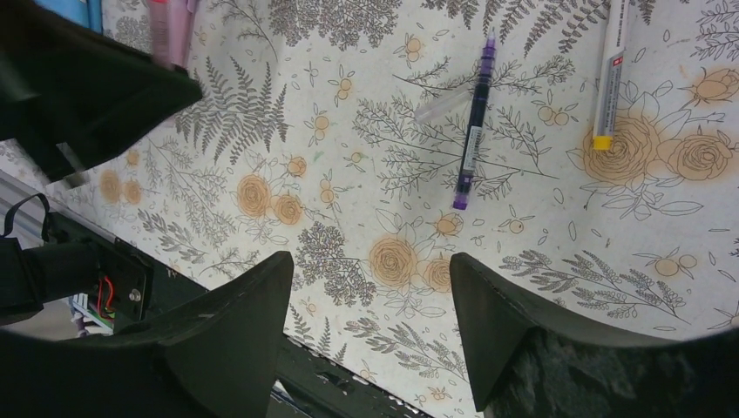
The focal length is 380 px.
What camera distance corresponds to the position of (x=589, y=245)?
0.24 meters

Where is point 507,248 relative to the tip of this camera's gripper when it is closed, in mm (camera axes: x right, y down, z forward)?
(95, 6, 114)

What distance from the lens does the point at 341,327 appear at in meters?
0.33

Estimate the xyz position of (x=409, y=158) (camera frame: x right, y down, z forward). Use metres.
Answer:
(0.027, -0.041, 0.285)

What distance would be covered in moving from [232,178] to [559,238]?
0.28m

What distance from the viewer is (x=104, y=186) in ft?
1.45

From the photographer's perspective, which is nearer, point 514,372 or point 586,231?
point 514,372

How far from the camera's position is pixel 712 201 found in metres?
0.21

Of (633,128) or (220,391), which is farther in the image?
(633,128)

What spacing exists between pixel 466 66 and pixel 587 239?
0.14m

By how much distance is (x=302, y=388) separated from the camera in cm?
35.1

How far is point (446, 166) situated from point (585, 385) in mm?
228

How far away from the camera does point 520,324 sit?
79mm

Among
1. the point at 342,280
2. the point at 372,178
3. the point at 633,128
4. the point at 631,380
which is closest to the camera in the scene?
the point at 631,380

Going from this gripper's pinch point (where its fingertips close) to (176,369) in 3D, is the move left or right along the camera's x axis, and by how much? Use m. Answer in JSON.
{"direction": "left", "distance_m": 0.032}

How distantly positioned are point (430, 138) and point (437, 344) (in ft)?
0.52

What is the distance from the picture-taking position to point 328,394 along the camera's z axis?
339 millimetres

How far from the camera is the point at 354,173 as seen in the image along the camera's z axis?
0.31 meters

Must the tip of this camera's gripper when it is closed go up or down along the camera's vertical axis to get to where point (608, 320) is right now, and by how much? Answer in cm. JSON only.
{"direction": "down", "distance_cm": 5.1}

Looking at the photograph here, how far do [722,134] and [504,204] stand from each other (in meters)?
0.12

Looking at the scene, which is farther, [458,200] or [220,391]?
[458,200]

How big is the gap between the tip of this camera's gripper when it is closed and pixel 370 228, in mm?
155

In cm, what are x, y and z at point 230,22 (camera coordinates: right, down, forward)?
(-13.0, -17.4, 34.0)

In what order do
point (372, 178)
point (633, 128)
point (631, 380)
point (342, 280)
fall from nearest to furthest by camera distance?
point (631, 380)
point (633, 128)
point (372, 178)
point (342, 280)

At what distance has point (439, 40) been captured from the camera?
0.875 feet

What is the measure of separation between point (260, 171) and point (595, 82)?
0.886 feet

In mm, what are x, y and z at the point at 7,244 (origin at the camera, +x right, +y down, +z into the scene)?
(-360, 30, 368)
